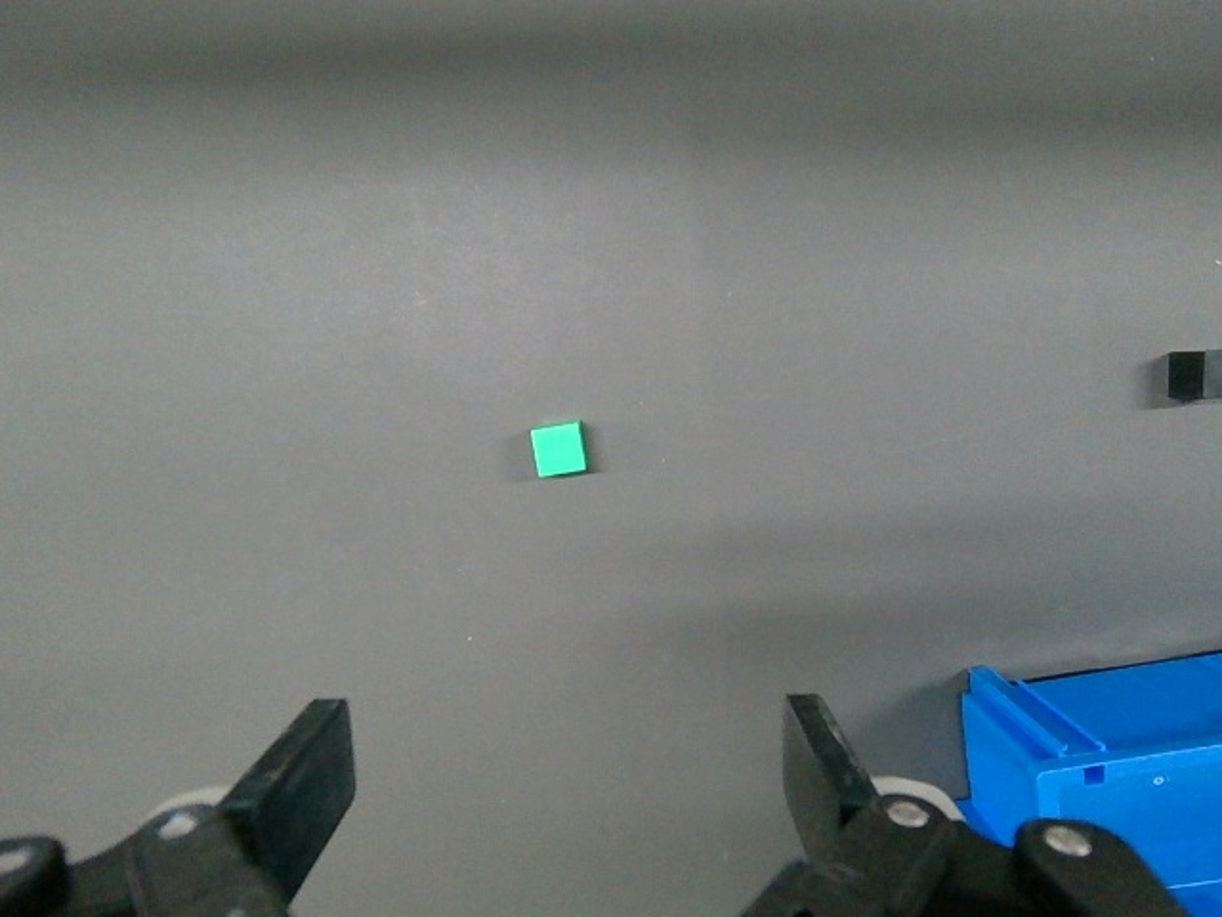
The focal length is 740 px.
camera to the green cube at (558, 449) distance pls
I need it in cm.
about 54.4 cm

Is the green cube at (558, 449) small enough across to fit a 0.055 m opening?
yes

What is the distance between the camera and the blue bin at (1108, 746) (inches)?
about 18.9 in

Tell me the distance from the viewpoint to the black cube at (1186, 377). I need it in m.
about 0.553 m

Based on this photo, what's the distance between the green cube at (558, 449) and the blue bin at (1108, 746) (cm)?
about 41.8 cm

